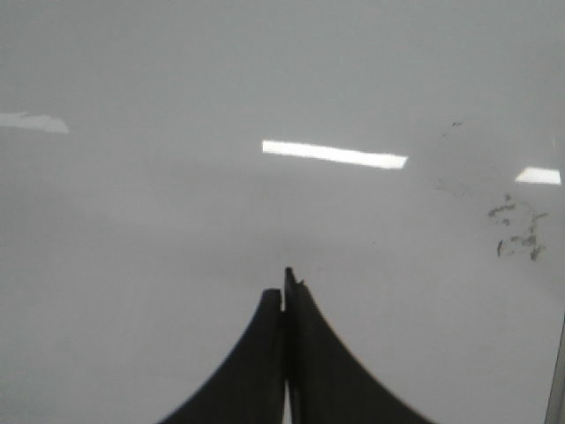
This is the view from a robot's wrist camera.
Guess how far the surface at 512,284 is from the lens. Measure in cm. 39.2
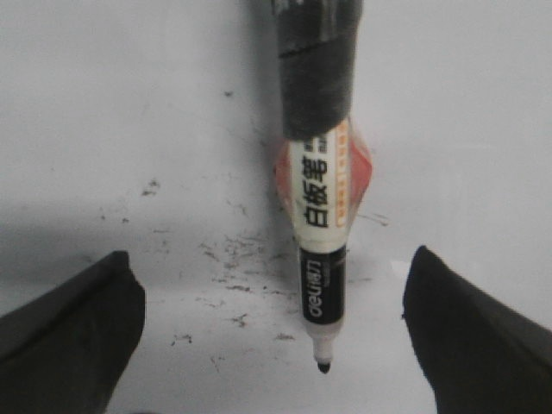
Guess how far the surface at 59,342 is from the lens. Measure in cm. 7.6
